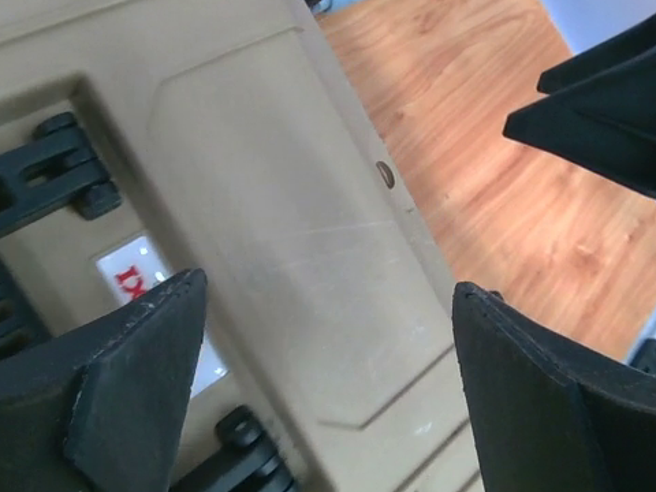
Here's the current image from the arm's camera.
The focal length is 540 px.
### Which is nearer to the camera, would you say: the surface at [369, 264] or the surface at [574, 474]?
surface at [574, 474]

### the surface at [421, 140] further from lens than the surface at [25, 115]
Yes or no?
Yes

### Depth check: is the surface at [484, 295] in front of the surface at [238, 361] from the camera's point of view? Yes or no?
Yes

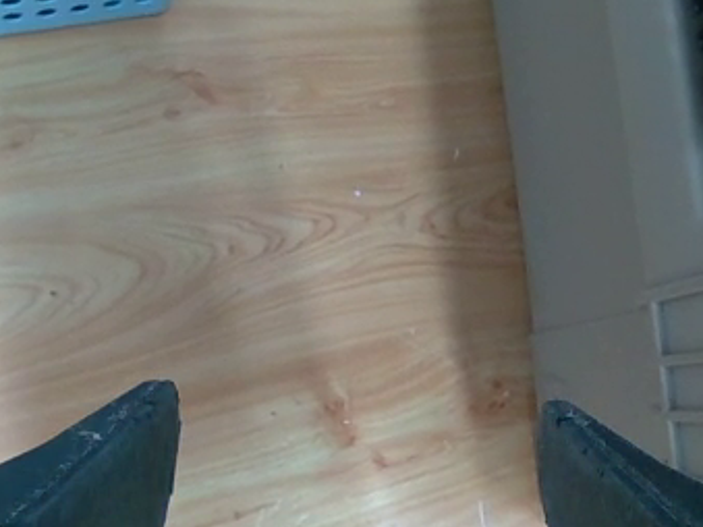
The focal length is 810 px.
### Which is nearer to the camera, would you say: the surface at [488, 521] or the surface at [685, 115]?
surface at [685, 115]

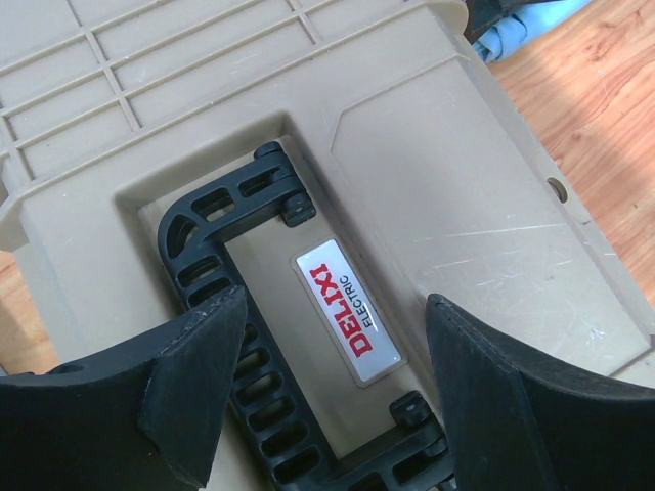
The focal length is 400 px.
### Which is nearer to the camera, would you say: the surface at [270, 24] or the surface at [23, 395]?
surface at [23, 395]

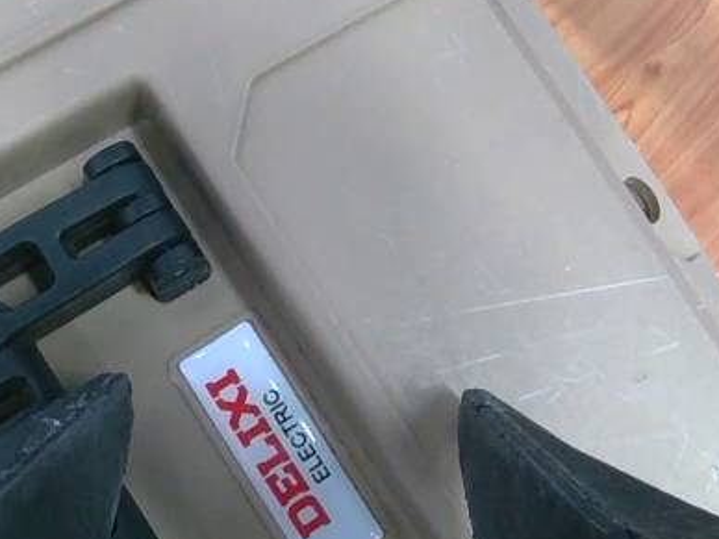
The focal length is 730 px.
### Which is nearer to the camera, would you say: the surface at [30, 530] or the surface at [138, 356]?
surface at [30, 530]

